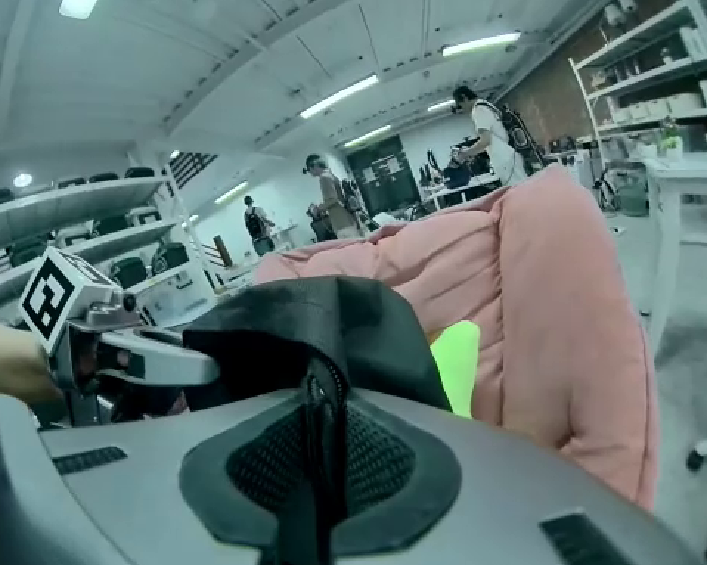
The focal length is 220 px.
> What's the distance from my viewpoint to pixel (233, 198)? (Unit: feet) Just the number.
13.9
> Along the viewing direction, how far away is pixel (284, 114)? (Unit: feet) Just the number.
10.6
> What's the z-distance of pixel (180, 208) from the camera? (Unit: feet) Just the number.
5.6
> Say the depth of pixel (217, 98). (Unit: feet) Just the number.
6.6
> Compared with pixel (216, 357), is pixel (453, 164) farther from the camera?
Yes
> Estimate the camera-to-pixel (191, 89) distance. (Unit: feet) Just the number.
5.4
